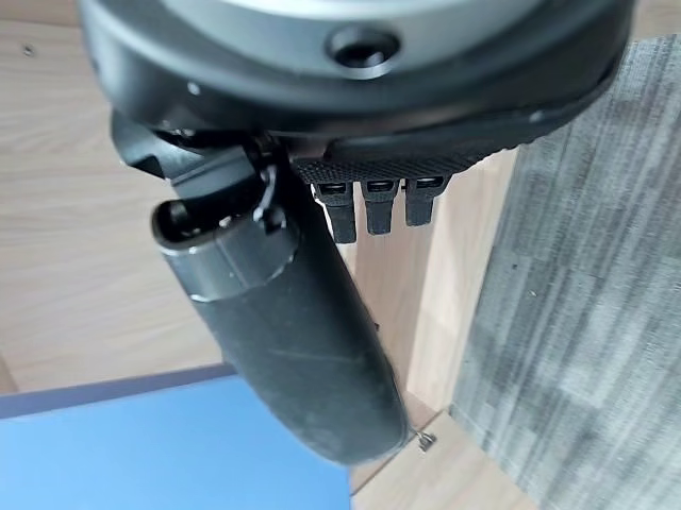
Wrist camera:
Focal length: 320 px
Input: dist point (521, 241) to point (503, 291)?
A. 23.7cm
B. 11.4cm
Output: B
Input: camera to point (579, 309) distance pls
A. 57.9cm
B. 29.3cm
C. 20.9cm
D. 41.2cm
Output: A
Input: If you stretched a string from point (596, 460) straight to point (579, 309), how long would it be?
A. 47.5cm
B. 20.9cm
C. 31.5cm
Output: C
